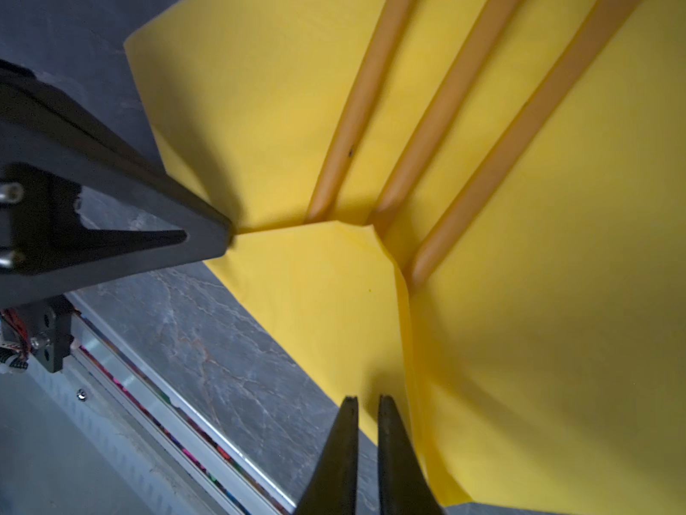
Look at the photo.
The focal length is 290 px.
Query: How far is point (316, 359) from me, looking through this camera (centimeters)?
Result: 12.9 cm.
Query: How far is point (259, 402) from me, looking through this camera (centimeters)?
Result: 16.4 cm.
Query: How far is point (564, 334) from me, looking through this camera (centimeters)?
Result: 8.7 cm.
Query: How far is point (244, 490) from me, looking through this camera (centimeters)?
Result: 19.4 cm.
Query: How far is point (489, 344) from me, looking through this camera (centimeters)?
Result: 9.8 cm.
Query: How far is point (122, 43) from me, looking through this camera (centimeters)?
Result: 14.5 cm.
